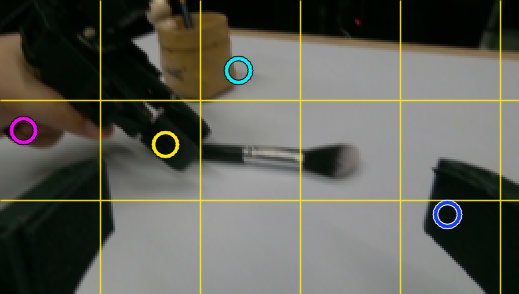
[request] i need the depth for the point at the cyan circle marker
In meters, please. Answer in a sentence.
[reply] The point at the cyan circle marker sits 0.416 m from the camera.
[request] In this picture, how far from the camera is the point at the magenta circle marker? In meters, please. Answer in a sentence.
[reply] The distance from the camera to the point at the magenta circle marker is 0.210 m.
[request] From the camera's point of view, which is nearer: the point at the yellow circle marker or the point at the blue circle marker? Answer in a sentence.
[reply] Between the point at the yellow circle marker and the point at the blue circle marker, the one more in the foreground is the point at the blue circle marker.
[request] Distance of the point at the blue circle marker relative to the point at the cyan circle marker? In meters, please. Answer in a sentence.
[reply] The direct distance between the point at the cyan circle marker and the point at the blue circle marker works out to 0.357 m.
